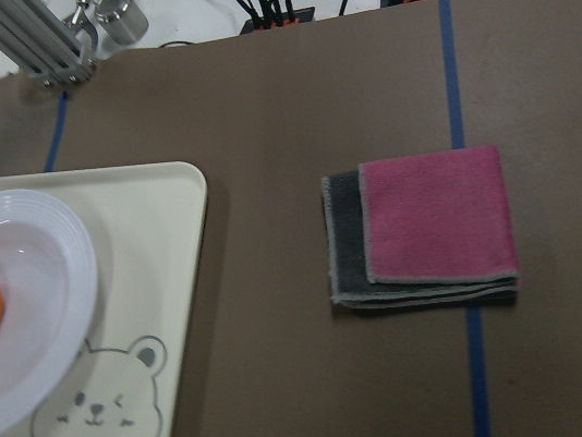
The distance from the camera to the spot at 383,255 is 37.7 cm.
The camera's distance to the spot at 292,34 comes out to 48.8 cm.
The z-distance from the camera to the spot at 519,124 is 40.8 cm.
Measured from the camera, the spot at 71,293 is 42.9 cm away.
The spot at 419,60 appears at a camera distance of 44.9 cm.
